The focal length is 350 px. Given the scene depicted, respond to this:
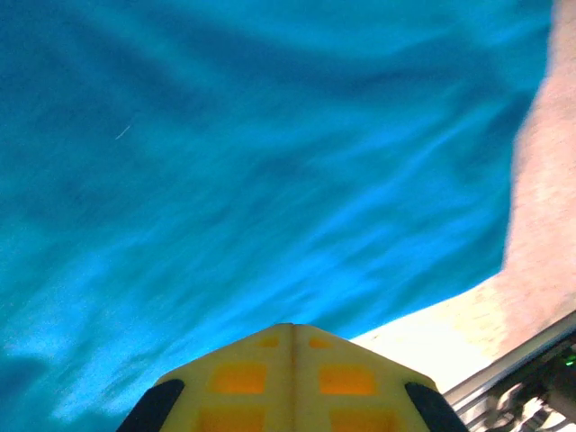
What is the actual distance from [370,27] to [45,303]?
170 millimetres

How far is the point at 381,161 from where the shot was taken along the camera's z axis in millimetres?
165

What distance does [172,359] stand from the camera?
0.15 meters

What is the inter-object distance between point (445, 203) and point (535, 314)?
0.23 meters

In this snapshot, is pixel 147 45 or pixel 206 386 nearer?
pixel 206 386

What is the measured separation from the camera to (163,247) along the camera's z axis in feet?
0.45

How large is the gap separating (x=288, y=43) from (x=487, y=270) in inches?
7.59

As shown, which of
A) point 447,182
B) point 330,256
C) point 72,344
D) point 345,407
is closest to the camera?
point 345,407

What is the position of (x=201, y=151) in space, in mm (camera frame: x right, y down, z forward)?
(-33, -25, 134)

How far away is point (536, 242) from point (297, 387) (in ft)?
1.01

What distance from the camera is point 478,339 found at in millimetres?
294

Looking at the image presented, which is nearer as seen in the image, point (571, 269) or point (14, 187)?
point (14, 187)

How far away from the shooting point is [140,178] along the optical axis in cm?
12.8

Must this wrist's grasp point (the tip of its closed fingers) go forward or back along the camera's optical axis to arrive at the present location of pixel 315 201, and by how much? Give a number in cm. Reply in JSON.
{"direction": "forward", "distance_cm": 6.2}

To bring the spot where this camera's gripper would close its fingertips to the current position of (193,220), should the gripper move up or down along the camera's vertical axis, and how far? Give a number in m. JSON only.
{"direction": "up", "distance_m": 0.032}

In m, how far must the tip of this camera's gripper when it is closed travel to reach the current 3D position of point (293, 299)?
0.08

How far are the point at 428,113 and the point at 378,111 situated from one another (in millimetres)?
31

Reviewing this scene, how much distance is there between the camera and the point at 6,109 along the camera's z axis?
104 mm

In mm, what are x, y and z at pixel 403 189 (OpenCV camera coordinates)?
(58, -13, 176)

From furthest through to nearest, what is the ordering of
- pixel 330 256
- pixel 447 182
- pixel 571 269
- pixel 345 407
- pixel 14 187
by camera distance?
pixel 571 269
pixel 447 182
pixel 330 256
pixel 14 187
pixel 345 407

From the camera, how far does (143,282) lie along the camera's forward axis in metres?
0.14

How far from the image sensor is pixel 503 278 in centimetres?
28.3

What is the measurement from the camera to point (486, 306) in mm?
284

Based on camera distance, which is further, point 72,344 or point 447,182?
point 447,182

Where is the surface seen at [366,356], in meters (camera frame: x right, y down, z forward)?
(0.016, 0.029, 0.071)

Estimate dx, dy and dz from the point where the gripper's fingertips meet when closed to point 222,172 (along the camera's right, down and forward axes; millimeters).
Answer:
(-27, -51, 46)
